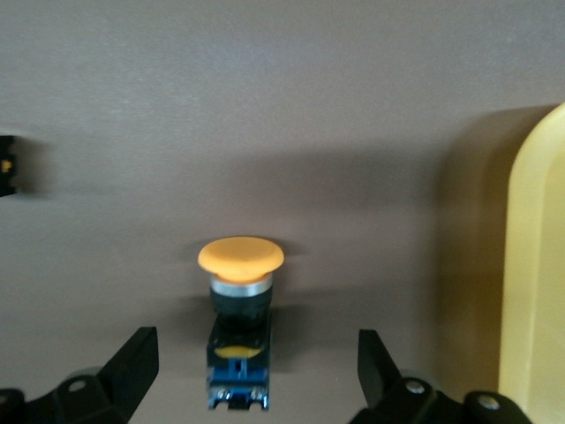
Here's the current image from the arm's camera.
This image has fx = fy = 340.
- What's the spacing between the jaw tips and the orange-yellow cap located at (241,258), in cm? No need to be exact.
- 4 cm.
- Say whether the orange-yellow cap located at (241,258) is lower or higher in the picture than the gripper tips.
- Higher.
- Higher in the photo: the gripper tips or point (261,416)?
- The gripper tips.
